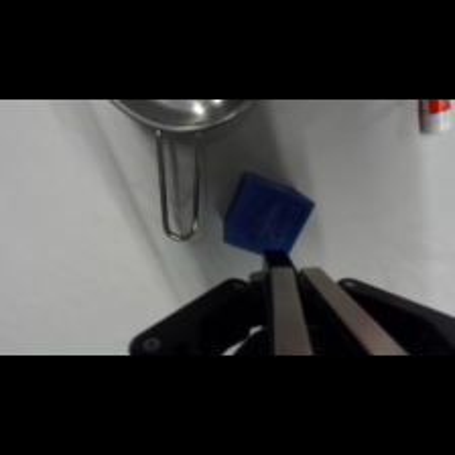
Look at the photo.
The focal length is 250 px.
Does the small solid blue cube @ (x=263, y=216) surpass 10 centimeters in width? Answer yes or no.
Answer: no
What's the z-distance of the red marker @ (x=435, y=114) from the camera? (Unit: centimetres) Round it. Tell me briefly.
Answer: 20 centimeters or so.
